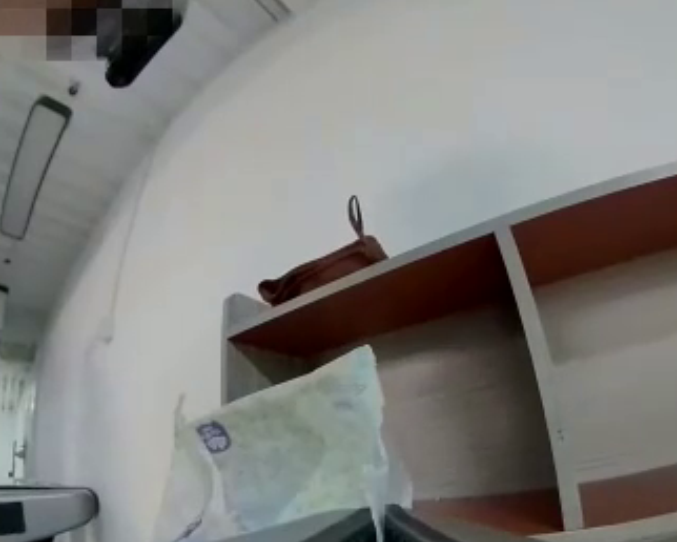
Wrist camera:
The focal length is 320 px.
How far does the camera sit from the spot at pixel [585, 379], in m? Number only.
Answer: 0.237
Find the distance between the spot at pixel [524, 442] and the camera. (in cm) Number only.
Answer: 24.5
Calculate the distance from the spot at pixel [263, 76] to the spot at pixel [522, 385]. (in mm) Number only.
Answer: 1246
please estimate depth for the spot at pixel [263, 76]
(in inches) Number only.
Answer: 43.5
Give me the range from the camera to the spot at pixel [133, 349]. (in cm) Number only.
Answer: 89.0
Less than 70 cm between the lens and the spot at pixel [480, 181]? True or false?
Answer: True.
